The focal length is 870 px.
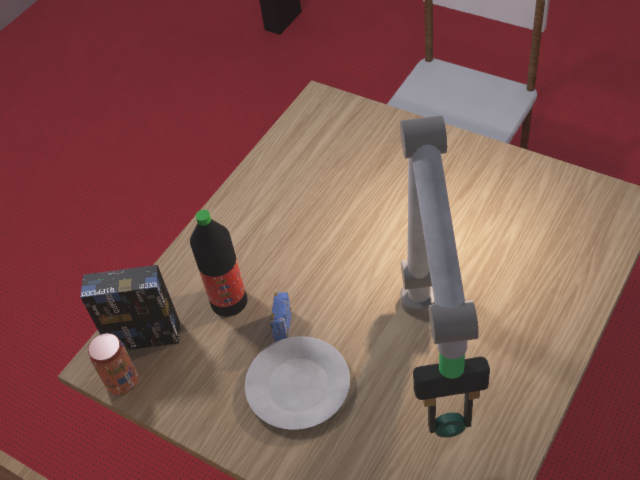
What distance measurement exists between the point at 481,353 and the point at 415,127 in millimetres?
645

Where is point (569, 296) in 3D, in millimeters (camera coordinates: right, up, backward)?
(564, -128, -1969)

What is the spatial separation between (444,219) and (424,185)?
6.6 cm

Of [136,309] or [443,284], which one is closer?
[443,284]

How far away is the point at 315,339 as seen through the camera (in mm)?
1940

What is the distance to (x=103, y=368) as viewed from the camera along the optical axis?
182.6 cm

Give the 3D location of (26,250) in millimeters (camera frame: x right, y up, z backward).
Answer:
(-1119, -40, -3323)

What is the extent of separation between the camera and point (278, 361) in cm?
192.7

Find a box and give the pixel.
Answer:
(280, 316)

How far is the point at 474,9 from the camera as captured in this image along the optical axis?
2830 mm

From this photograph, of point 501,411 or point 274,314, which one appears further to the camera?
point 274,314

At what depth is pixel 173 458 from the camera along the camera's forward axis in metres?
2.714

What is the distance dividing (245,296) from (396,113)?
72.2 centimetres

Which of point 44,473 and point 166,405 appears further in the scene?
point 44,473

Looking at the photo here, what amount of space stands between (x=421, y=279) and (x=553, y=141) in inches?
68.90

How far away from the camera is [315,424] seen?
1807mm

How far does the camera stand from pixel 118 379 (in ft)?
6.123

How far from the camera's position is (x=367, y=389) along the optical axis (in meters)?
1.869
